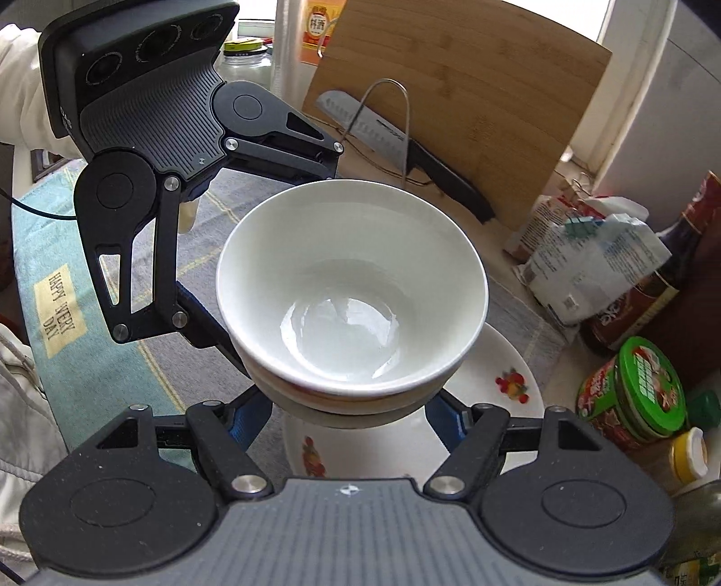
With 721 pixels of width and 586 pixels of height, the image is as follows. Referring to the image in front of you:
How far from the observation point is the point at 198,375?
237 mm

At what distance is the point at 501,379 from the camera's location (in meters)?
0.234

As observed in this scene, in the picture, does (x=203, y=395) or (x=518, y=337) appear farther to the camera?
(x=518, y=337)

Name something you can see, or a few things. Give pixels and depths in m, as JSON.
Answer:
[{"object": "white plate", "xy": [509, 383], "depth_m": 0.230}]

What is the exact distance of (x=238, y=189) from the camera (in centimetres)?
38.2

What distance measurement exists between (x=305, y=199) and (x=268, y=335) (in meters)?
0.062

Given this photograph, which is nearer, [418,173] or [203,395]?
[203,395]

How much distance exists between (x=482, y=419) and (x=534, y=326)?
275 millimetres

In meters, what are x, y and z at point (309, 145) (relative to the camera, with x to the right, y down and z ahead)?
(-0.023, -0.095, 0.177)

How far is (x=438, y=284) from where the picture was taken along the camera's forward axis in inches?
5.67

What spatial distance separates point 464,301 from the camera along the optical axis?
0.418ft

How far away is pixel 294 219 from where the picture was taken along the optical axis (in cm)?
14.3

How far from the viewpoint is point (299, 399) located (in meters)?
0.099

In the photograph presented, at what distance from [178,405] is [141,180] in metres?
0.167

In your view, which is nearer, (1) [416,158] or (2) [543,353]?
(2) [543,353]

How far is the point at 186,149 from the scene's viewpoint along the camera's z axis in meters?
0.133

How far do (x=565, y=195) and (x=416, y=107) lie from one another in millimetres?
205

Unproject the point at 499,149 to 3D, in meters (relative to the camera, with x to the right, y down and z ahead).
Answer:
(0.162, -0.174, 0.308)
